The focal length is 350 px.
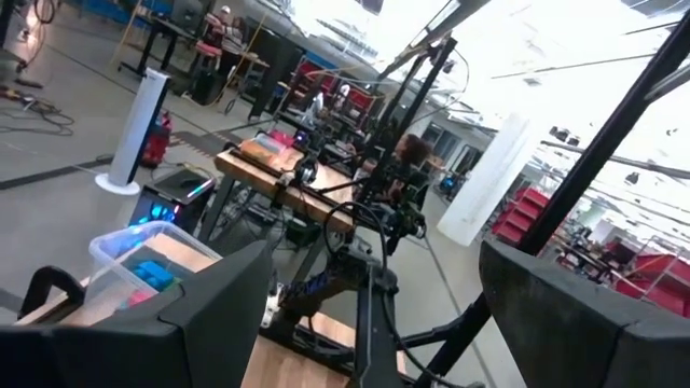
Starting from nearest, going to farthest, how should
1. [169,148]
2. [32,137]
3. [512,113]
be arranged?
[32,137]
[169,148]
[512,113]

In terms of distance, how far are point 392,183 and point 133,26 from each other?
4889mm

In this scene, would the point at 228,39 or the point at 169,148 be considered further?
the point at 228,39

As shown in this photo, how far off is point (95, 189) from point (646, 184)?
5964mm

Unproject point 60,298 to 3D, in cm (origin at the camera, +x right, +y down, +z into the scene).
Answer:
(-50.6, 17.9, 61.1)

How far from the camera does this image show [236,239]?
251.6 cm

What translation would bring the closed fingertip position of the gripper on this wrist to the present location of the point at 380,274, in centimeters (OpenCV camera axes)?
(3.6, 9.1, 38.7)

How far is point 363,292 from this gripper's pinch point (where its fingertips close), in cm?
38.1

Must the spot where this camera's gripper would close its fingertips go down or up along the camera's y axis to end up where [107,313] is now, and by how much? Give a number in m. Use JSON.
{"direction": "down", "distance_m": 0.184}

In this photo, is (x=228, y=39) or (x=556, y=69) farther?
(x=228, y=39)

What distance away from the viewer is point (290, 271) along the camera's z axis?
8.699ft

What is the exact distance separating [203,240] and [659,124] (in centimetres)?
489.7

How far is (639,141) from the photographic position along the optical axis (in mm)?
4261

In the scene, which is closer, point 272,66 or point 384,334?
point 384,334

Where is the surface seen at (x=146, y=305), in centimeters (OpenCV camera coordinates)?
(-3.8, 2.0, 6.5)

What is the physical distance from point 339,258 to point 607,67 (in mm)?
3929

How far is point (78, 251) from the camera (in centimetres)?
188.3

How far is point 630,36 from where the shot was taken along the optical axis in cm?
266.8

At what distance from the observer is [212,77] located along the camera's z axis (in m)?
5.168

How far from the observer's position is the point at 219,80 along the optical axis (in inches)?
205.94

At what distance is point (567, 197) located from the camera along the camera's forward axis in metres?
0.676

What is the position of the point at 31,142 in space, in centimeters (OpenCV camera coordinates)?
(-235.9, -40.5, 258.4)

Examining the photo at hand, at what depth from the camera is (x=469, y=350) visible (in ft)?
9.895

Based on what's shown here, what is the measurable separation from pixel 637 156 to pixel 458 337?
202.84 inches

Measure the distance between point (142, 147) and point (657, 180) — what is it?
18.599 ft

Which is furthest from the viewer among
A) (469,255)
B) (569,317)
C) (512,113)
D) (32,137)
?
(469,255)

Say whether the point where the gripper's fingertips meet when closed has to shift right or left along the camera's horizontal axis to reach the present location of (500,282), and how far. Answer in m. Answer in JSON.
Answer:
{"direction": "right", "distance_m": 0.031}
